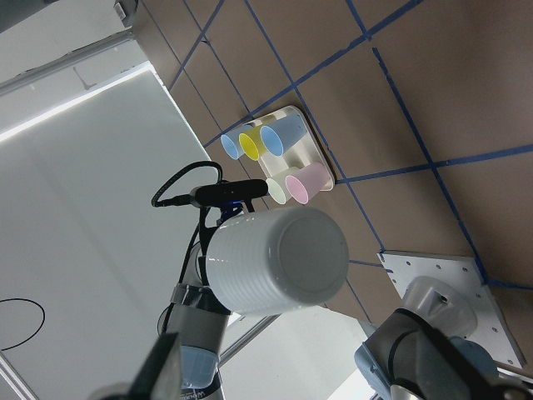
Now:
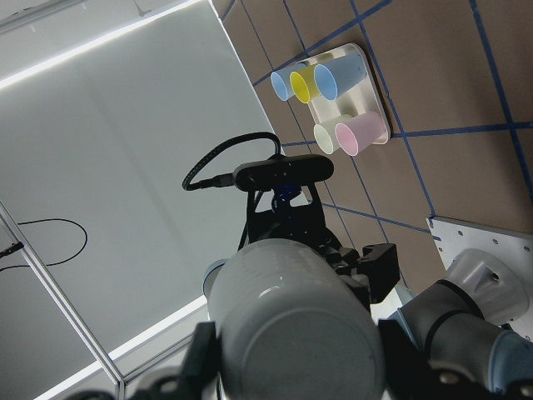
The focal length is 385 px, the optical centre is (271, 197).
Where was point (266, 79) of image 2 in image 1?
[216, 141]
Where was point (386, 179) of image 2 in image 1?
[336, 222]
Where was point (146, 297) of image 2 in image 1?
[110, 372]
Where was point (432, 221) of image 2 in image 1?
[383, 255]
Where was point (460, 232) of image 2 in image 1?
[408, 263]
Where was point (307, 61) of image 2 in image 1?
[253, 122]
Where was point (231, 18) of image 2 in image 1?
[177, 88]
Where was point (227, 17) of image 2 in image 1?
[174, 87]
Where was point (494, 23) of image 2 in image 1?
[403, 85]
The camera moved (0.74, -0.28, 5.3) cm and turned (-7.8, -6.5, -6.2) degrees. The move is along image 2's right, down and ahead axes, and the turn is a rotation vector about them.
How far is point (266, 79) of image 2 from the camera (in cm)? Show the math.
Same point in image 1: (216, 141)
Lens distortion: small
With the camera's turn undone = (216, 141) rotated by (7.8, 6.5, 6.2) degrees = (268, 83)
Shift in y = 83 - 79 = 4 px, too small to triangulate
Depth ≈ 125.7 cm
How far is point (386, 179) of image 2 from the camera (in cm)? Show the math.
Same point in image 1: (336, 222)
Lens distortion: small
With the camera's turn undone = (336, 222) rotated by (7.8, 6.5, 6.2) degrees = (382, 179)
Shift in x = 382 - 386 = -4 px, too small to triangulate
Depth ≈ 92.4 cm
